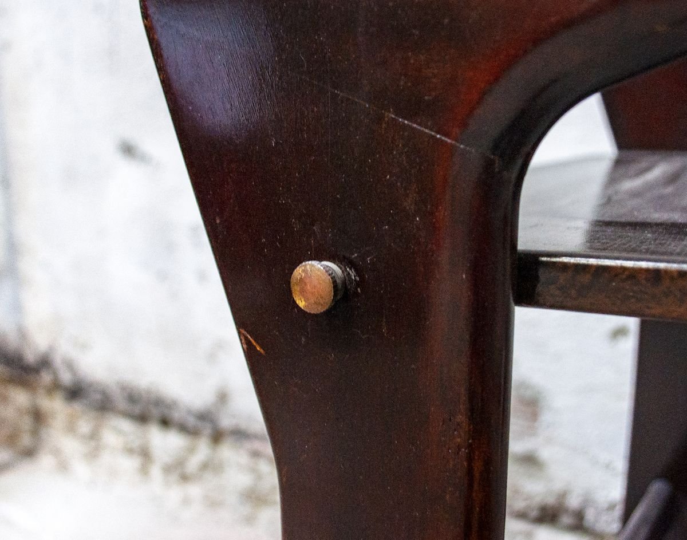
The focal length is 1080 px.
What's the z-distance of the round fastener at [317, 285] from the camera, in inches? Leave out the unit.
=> 12.3
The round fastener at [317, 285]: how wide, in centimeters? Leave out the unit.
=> 1.5
